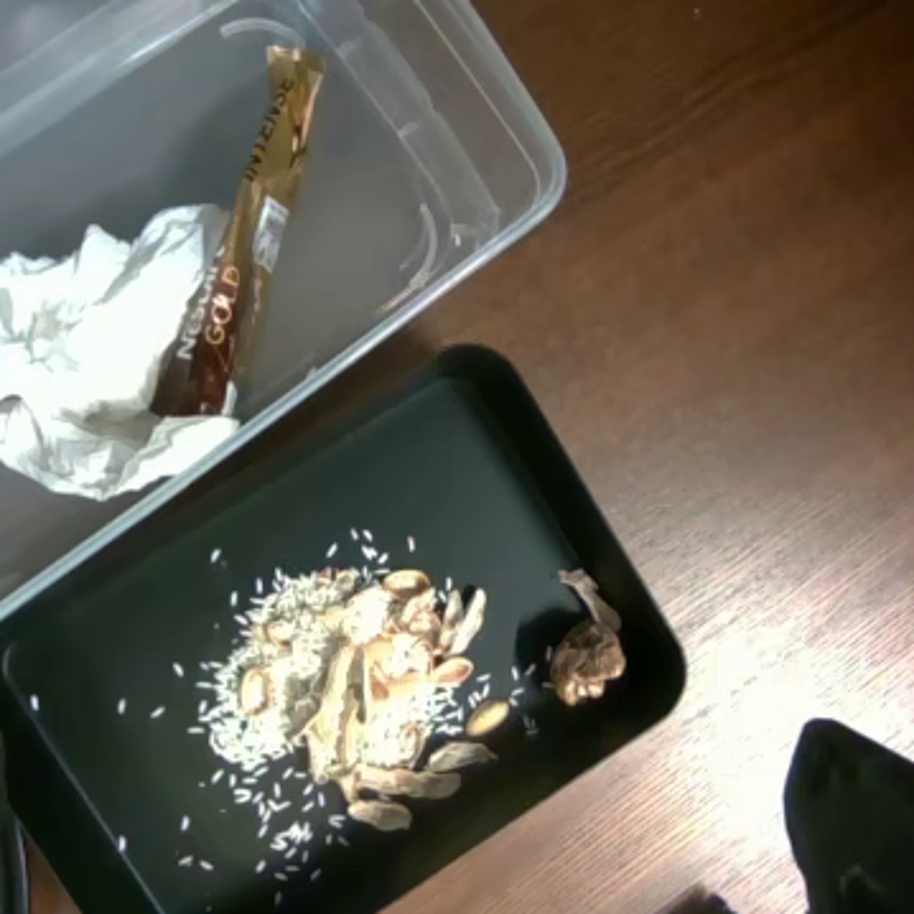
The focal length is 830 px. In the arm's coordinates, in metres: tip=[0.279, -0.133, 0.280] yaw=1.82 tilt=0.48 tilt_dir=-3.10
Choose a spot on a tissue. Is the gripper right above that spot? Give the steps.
Tissue: at (54, 347)
Where the gripper would land: (325, 558)
Error right in the picture ≈ -0.106 m
Error up in the picture ≈ 0.086 m
Picture right, in the arm's axes = (cos(yaw), sin(yaw)) = (cos(1.82), sin(1.82)) = (-0.247, 0.969)
Picture up, in the arm's axes = (-sin(yaw), cos(yaw)) = (-0.969, -0.247)
Move = error right · picture right + error up · picture up = -0.106 · (-0.247, 0.969) + 0.086 · (-0.969, -0.247) = (-0.057, -0.124) m
Goal = tip + move = (0.279, -0.133) + (-0.057, -0.124) = (0.222, -0.257) m
Distance to move = √((-0.057)² + (-0.124)²) = 0.136 m
Lined up (within 0.02 m)? 0.136 ≥ 0.02, so no
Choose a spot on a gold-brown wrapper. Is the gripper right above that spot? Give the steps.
Gold-brown wrapper: at (202, 378)
Where the gripper would land: (325, 558)
Error right in the picture ≈ -0.051 m
Error up in the picture ≈ 0.077 m
Picture right, in the arm's axes = (cos(yaw), sin(yaw)) = (cos(1.82), sin(1.82)) = (-0.247, 0.969)
Picture up, in the arm's axes = (-sin(yaw), cos(yaw)) = (-0.969, -0.247)
Move = error right · picture right + error up · picture up = -0.051 · (-0.247, 0.969) + 0.077 · (-0.969, -0.247) = (-0.062, -0.068) m
Goal = tip + move = (0.279, -0.133) + (-0.062, -0.068) = (0.217, -0.201) m
Distance to move = √((-0.062)² + (-0.068)²) = 0.092 m
Lined up (within 0.02 m)? 0.092 ≥ 0.02, so no
